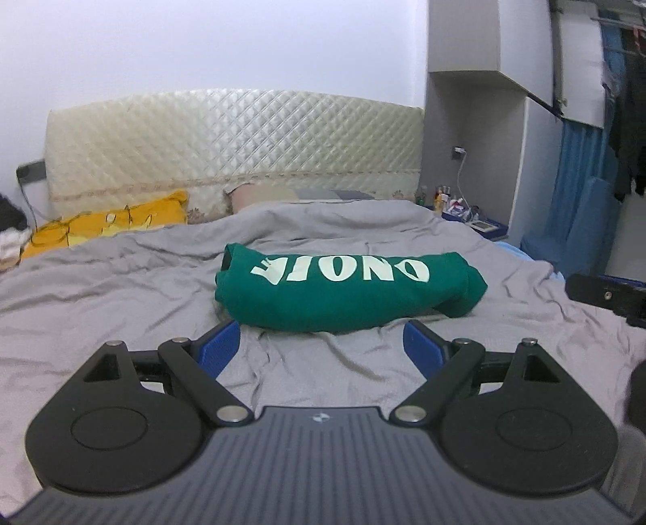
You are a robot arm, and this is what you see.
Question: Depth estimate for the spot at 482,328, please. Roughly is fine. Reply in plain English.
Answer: Seen from the camera, the spot at 482,328 lies at a depth of 56cm.

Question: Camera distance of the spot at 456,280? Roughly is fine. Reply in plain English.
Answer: Along the camera's viewing axis, the spot at 456,280 is 54cm out.

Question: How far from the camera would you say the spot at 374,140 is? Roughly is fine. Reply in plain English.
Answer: Seen from the camera, the spot at 374,140 lies at a depth of 140cm.

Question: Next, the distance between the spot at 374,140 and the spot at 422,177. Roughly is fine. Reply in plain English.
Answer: The segment joining the spot at 374,140 and the spot at 422,177 has a length of 44cm.

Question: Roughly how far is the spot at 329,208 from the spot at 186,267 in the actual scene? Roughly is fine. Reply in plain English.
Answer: distance from the spot at 329,208 to the spot at 186,267 is roughly 51cm

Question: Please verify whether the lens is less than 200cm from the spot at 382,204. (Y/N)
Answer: Y

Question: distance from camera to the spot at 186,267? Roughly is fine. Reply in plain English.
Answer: The distance from the camera to the spot at 186,267 is 76cm.

